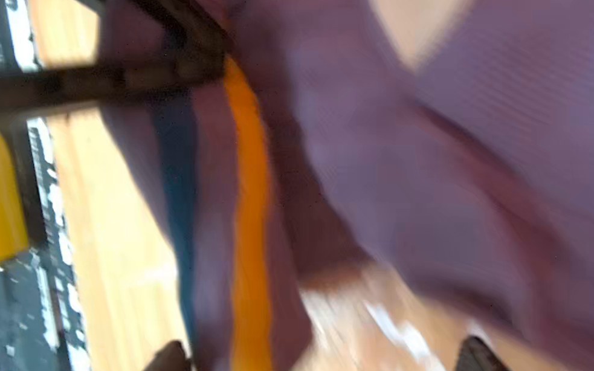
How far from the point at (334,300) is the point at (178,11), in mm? That's roughly 96 millimetres.
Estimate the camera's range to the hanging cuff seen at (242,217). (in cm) Somewhere near 10 centimetres.
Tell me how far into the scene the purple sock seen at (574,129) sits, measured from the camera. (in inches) About 4 inches.
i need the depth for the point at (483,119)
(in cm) Depth: 10 centimetres.
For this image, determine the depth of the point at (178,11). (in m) Close to 0.10 metres.
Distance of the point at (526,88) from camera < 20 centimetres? yes
